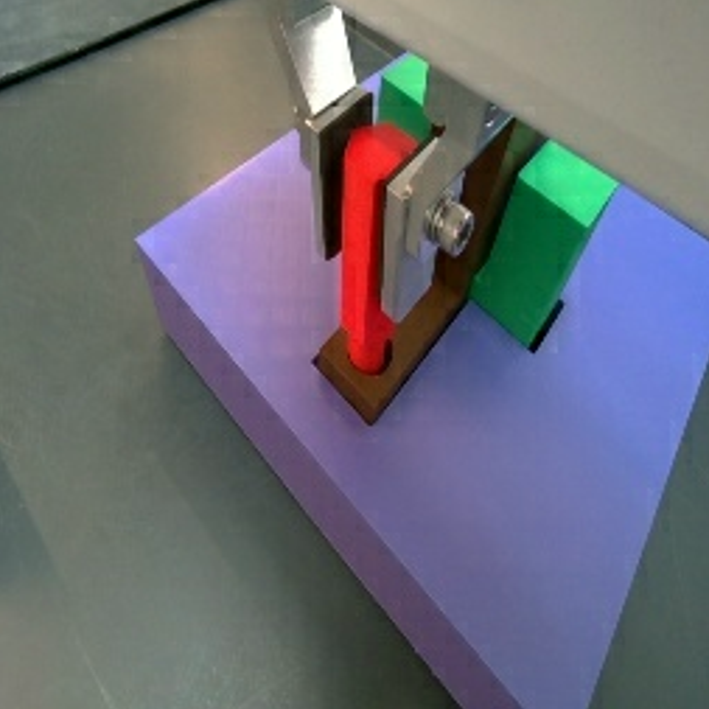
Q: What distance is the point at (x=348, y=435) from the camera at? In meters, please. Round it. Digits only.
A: 0.17
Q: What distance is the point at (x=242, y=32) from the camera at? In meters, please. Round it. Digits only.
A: 0.41
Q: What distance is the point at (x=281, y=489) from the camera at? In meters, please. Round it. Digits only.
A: 0.22
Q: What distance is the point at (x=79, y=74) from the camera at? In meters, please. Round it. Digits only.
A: 0.36
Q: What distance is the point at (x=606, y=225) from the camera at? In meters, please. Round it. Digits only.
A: 0.25
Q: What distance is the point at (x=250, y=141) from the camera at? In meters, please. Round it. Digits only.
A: 0.34
